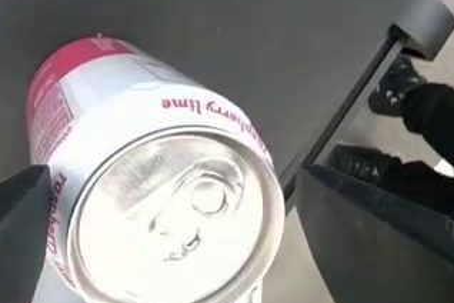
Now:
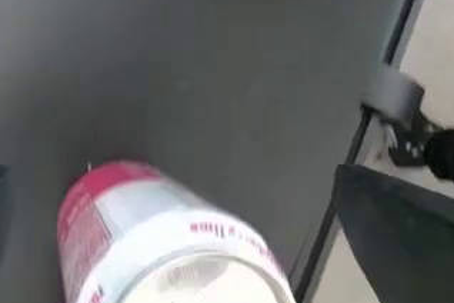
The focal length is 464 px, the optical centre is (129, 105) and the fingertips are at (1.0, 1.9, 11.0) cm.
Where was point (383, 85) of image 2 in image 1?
[419, 10]
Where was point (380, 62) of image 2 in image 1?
out of view
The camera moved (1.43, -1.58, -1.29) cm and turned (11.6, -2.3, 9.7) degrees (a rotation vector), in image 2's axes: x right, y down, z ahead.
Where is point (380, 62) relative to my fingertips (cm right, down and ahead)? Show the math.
Same point in image 1: out of view, so can't triangulate
Depth by eye ~ 26.8 cm
Right of the camera = (x - centre x) * depth / focal length = (380 - 129) * 26.8 / 464 = 14.5 cm
Down from the camera = (y - centre y) * depth / focal length = (62 - 105) * 26.8 / 464 = -2.5 cm
From the fingertips = (right, down, depth) - fingertips = (14.5, -2.5, 26.8) - (1.0, 1.9, 11.0) = (13.5, -4.4, 15.8) cm
Between the fingers? no
